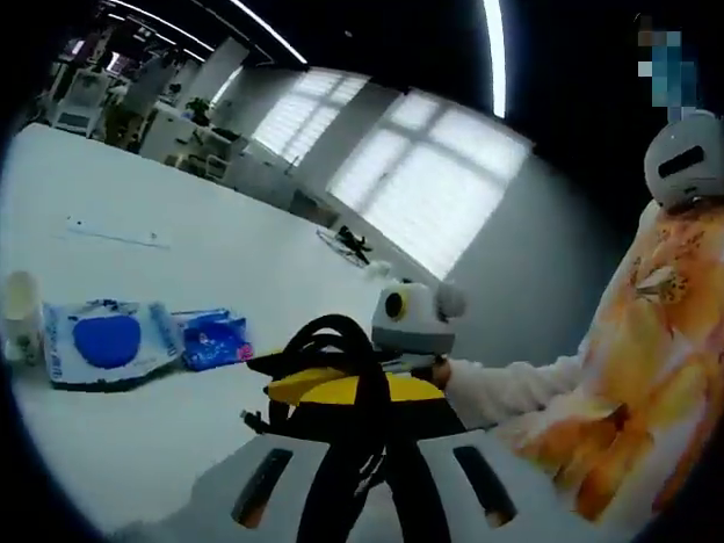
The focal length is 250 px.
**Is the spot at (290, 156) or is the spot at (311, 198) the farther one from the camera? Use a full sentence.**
Comparing the spot at (290, 156) with the spot at (311, 198), the object at greater depth is the spot at (290, 156).

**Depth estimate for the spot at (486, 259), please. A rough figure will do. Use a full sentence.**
The scene depth at the spot at (486, 259) is 2.1 meters.

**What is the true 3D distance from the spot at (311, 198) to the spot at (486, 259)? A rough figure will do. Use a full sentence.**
A string stretched from the spot at (311, 198) to the spot at (486, 259) would measure 1.7 meters.

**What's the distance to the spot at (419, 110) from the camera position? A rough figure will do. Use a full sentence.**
Relative to the camera, the spot at (419, 110) sits at a depth of 2.4 meters.

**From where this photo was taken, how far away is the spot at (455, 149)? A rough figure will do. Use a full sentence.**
Along the camera's viewing axis, the spot at (455, 149) is 2.2 meters out.

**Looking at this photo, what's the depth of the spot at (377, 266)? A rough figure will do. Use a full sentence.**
The distance from the camera to the spot at (377, 266) comes out to 1.6 meters.

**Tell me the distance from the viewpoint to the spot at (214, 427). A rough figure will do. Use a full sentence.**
The spot at (214, 427) lies at roughly 0.2 meters from the camera.

